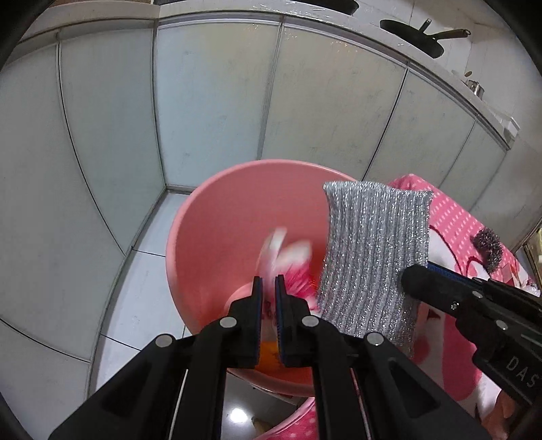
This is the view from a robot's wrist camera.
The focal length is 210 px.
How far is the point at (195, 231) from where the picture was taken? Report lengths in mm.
Approximately 167 millimetres.
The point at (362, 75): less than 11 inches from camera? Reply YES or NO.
NO
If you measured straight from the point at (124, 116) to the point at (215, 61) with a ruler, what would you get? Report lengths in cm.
I'd say 29.9 centimetres.
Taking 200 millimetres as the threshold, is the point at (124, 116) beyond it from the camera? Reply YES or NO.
YES
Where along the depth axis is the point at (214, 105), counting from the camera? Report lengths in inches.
That's 21.6 inches.
